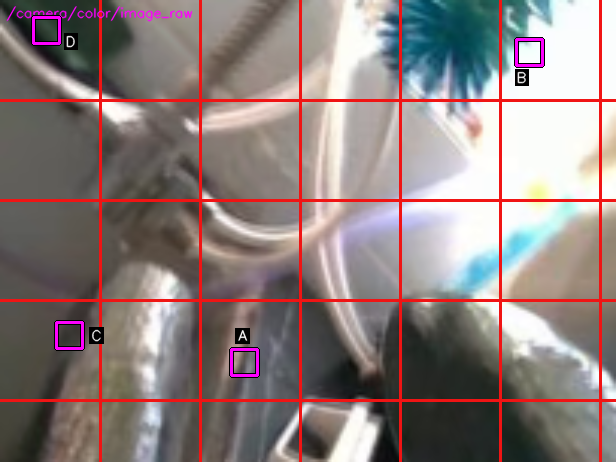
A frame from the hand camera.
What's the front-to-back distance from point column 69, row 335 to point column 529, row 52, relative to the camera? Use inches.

11.5 in

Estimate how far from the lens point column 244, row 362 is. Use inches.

15.3 in

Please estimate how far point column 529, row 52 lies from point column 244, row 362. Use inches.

6.8 in

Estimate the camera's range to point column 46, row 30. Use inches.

17.5 in

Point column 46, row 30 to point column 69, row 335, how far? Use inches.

15.7 in

